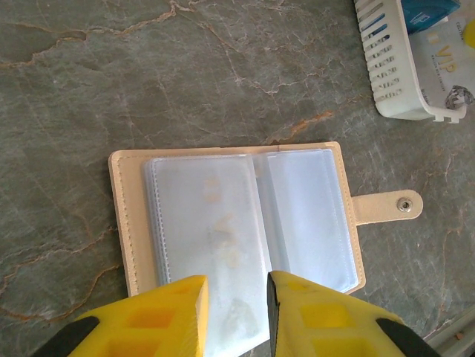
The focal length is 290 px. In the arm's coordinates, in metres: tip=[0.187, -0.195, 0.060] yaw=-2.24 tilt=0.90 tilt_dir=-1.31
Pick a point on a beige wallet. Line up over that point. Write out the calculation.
Beige wallet: at (396, 204)
Where the gripper would land: (172, 275)
Offset right in the picture ≈ 0.158 m
Offset up in the picture ≈ 0.041 m
Picture right, in the arm's axes = (cos(yaw), sin(yaw)) = (cos(-2.24), sin(-2.24)) = (-0.620, -0.784)
Picture up, in the arm's axes = (-sin(yaw), cos(yaw)) = (0.784, -0.620)
Move = offset right * picture right + offset up * picture up = 0.158 * (-0.620, -0.784) + 0.041 * (0.784, -0.620) = (-0.066, -0.149) m
Target = tip + move = (0.187, -0.195) + (-0.066, -0.149) = (0.121, -0.344) m
Length of the move = sqrt((-0.066)^2 + (-0.149)^2) = 0.163 m
Already lined up (within 0.02 m)? 0.163 >= 0.02, so no
